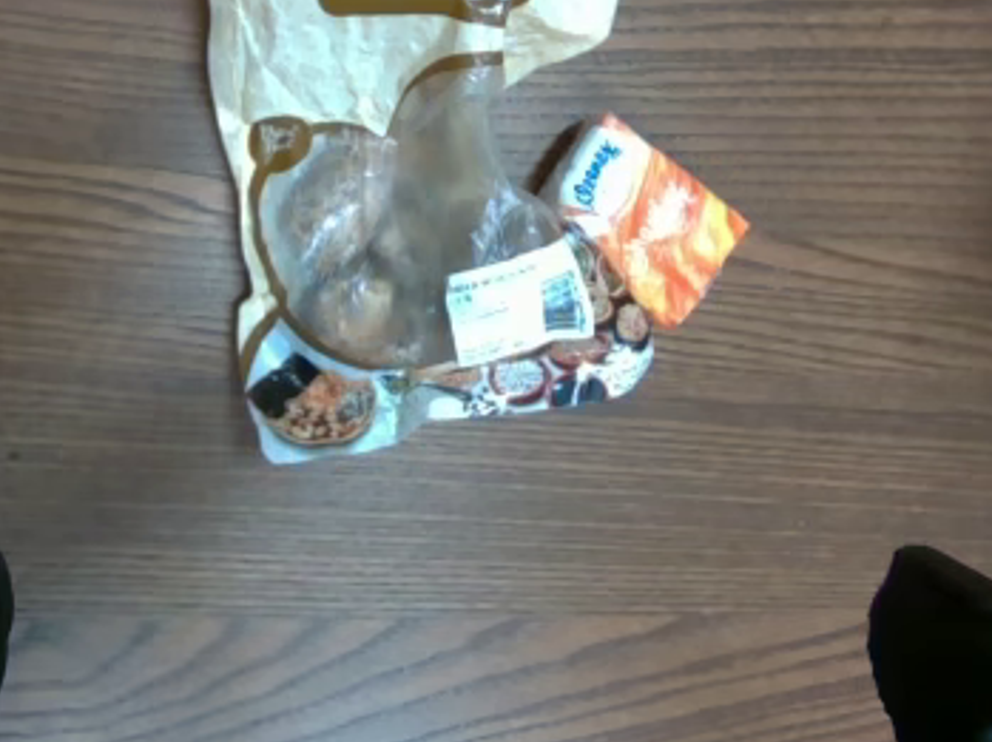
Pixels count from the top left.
Project the fingertip-to-white barcode label at [518, 302] vector onto the approach axis: how long is it, in mm? Use a full sentence. -> Along where the gripper points, the separation between its tips and the white barcode label at [518, 302] is 200 mm.
How far are the tips of the gripper jaws from the orange packet at [663, 228], in mm? Use a full sentence. -> The gap between the jaw tips and the orange packet at [663, 228] is about 274 mm.
Does the white barcode label at [518, 302] appear on the left or right relative to the tool tip? Use a full sentence. -> The white barcode label at [518, 302] lies to the gripper's right.
